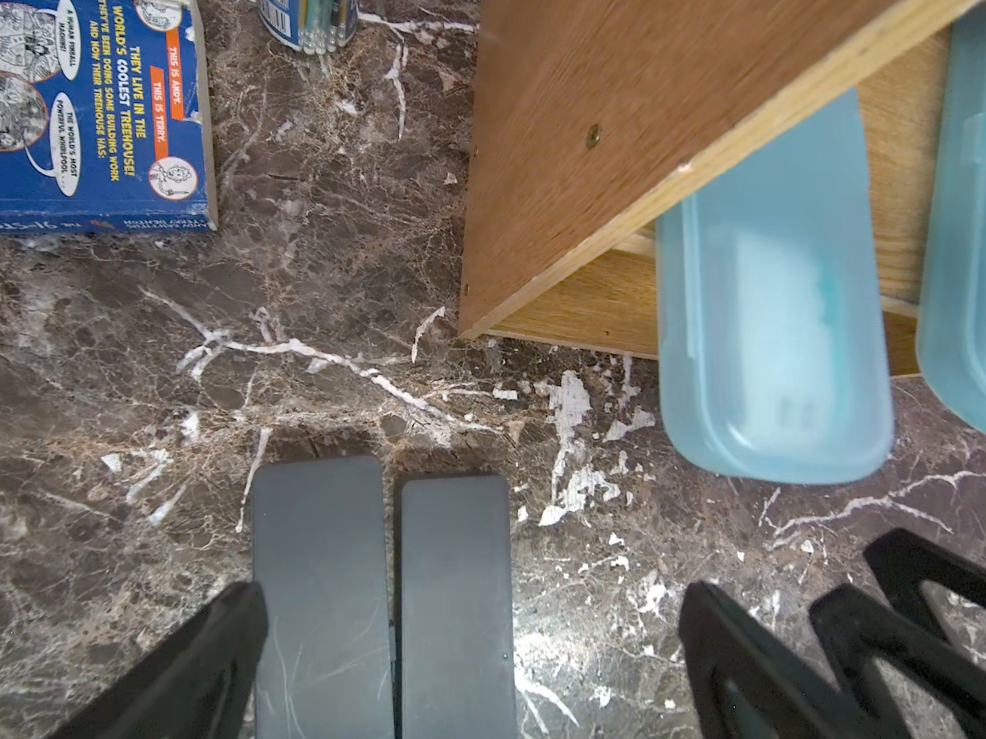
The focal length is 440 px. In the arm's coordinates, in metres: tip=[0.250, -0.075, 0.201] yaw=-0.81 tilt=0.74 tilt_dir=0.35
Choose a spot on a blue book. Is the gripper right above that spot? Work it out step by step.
Blue book: at (30, 80)
Going straight down, the gripper lands at: (370, 510)
Gap right in the picture ≈ -0.181 m
Gap up in the picture ≈ 0.206 m
Picture right, in the arm's axes = (cos(yaw), sin(yaw)) = (cos(-0.81), sin(-0.81)) = (0.689, -0.724)
Picture up, in the arm's axes = (-sin(yaw), cos(yaw)) = (0.724, 0.689)
Move = gap right × picture right + gap up × picture up = -0.181 × (0.689, -0.724) + 0.206 × (0.724, 0.689) = (0.024, 0.273) m
Target = tip + move = (0.250, -0.075) + (0.024, 0.273) = (0.274, 0.198) m
Distance to move = √(0.024² + 0.273²) = 0.274 m
Lined up (within 0.02 m)? 0.274 ≥ 0.02, so no
